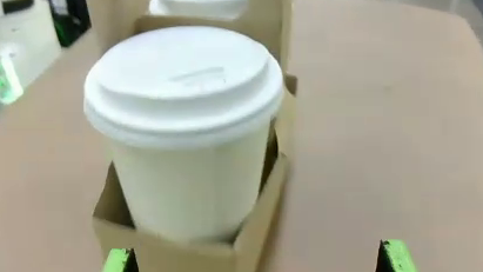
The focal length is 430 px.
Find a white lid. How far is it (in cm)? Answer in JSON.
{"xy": [183, 87], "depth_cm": 16.4}
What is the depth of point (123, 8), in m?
0.210
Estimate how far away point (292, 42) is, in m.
0.570
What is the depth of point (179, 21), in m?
0.219
